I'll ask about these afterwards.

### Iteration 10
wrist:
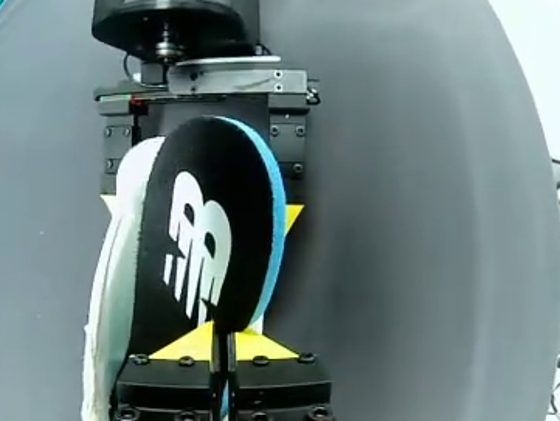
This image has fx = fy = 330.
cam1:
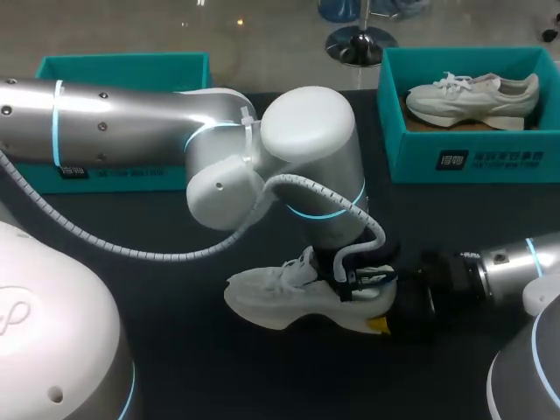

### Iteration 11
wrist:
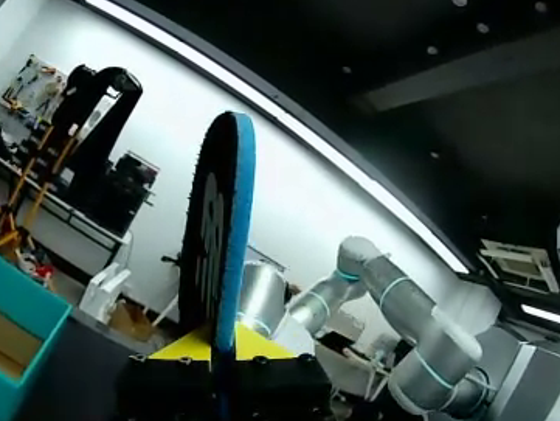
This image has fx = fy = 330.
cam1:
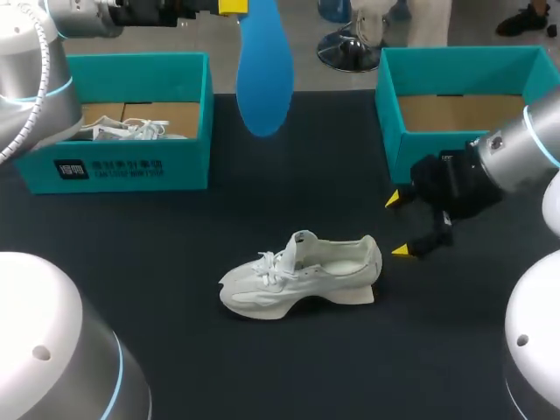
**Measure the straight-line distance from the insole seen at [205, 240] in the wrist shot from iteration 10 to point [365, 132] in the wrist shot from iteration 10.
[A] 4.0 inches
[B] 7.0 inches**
[B] 7.0 inches

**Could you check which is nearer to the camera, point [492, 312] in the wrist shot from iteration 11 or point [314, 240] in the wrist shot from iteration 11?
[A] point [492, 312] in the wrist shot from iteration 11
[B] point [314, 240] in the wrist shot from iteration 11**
[B] point [314, 240] in the wrist shot from iteration 11

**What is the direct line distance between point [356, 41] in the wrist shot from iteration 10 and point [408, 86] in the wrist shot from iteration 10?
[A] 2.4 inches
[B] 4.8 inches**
[A] 2.4 inches

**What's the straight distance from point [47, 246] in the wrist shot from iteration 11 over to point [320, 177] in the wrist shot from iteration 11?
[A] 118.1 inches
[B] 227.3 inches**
[A] 118.1 inches

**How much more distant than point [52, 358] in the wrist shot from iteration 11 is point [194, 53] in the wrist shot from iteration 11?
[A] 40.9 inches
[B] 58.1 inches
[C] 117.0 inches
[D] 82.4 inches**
[D] 82.4 inches

